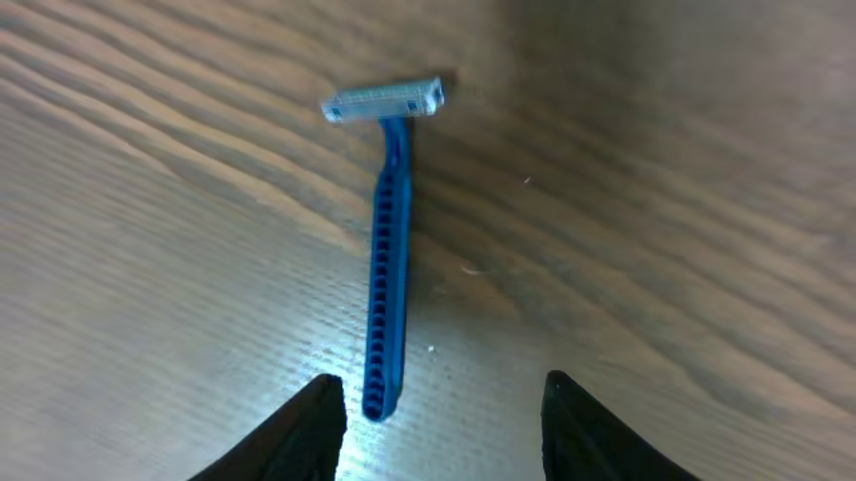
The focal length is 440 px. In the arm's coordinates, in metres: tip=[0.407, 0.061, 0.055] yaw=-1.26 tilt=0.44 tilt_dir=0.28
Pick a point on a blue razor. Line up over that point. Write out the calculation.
Blue razor: at (385, 269)
Spot straight below the gripper: (426, 330)
Error right in the image ≈ -0.014 m
Error up in the image ≈ 0.024 m
Image right, in the arm's axes = (cos(yaw), sin(yaw)) = (cos(-1.26), sin(-1.26)) = (0.306, -0.952)
Image up, in the arm's axes = (-sin(yaw), cos(yaw)) = (0.952, 0.306)
Move = error right · image right + error up · image up = -0.014 · (0.306, -0.952) + 0.024 · (0.952, 0.306) = (0.019, 0.021) m
Target = tip + move = (0.407, 0.061) + (0.019, 0.021) = (0.426, 0.082) m
Distance to move = √(0.019² + 0.021²) = 0.028 m
Lined up to begin with (within 0.02 m)? 0.028 ≥ 0.02, so no
